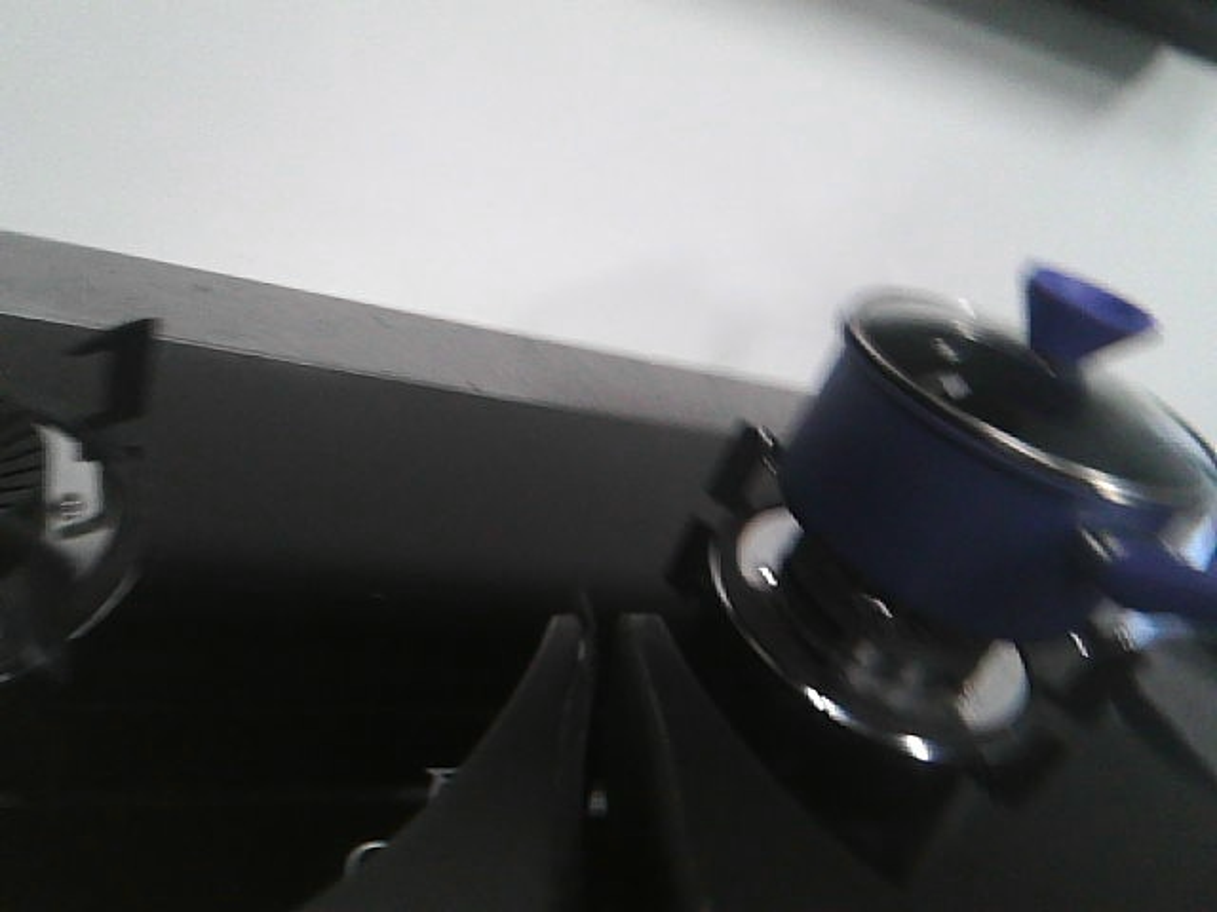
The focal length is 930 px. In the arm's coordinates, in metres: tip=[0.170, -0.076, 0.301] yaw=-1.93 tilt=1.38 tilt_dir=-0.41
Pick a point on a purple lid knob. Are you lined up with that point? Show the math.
Purple lid knob: at (1075, 318)
Spot straight below the gripper: below the picture
Gap right in the picture: about 0.193 m
Gap up in the picture: about 0.250 m
Picture right, in the arm's axes = (cos(yaw), sin(yaw)) = (cos(-1.93), sin(-1.93)) = (-0.352, -0.936)
Picture up, in the arm's axes = (-sin(yaw), cos(yaw)) = (0.936, -0.352)
Move = gap right * picture right + gap up * picture up = 0.193 * (-0.352, -0.936) + 0.250 * (0.936, -0.352) = (0.166, -0.269) m
Goal = tip + move = (0.170, -0.076) + (0.166, -0.269) = (0.336, -0.345) m
Length of the move = sqrt(0.166^2 + (-0.269)^2) = 0.316 m
Lined up (within 0.02 m)? 0.316 >= 0.02, so no
